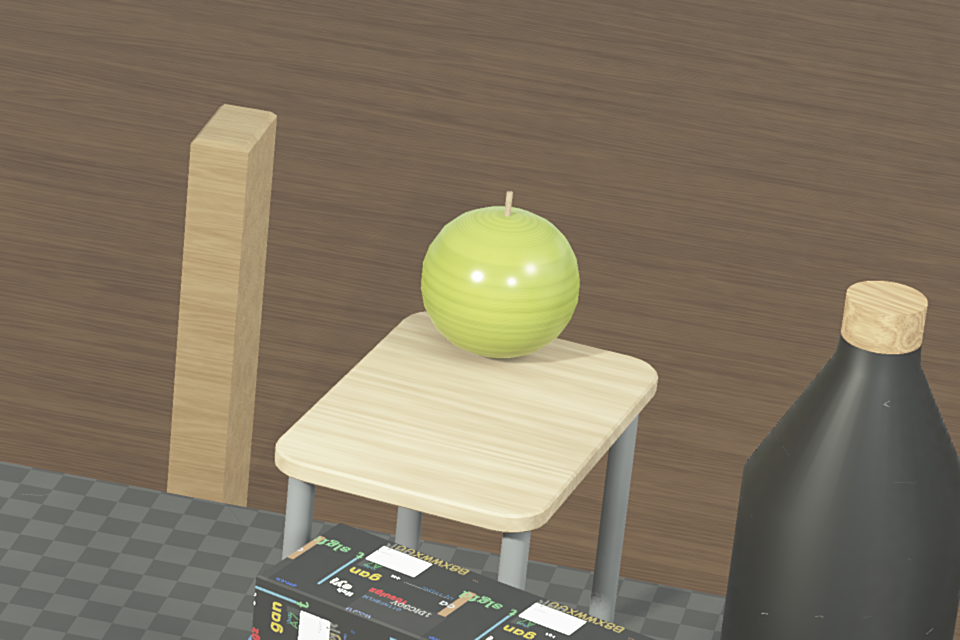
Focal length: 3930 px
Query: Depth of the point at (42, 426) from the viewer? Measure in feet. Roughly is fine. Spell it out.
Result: eleven feet
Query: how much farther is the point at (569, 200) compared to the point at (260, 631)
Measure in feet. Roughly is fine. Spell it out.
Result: nine feet
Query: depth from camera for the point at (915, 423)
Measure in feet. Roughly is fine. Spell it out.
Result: five feet
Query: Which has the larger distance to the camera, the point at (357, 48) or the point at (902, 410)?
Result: the point at (357, 48)
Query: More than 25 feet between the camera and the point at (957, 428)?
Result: no
